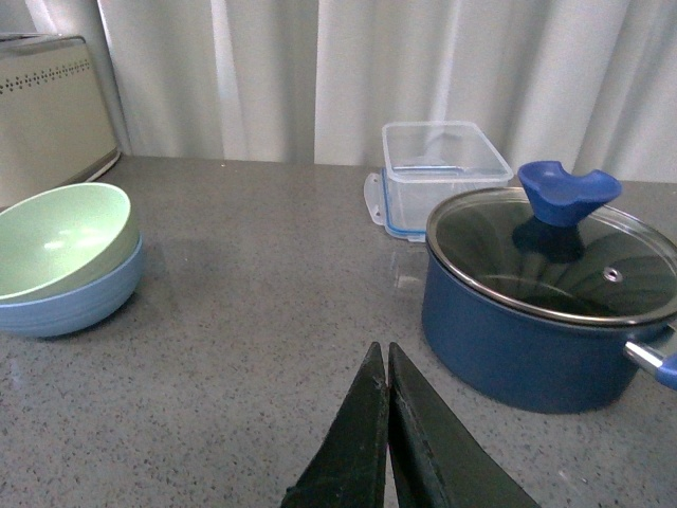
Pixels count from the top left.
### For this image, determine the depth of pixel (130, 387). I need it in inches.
~12 inches.

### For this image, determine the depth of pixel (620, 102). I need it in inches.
~23 inches.

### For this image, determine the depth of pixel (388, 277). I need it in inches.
~16 inches.

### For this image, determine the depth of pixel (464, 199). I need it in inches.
~14 inches.

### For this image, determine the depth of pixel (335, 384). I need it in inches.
~12 inches.

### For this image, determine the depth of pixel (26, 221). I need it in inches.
~14 inches.

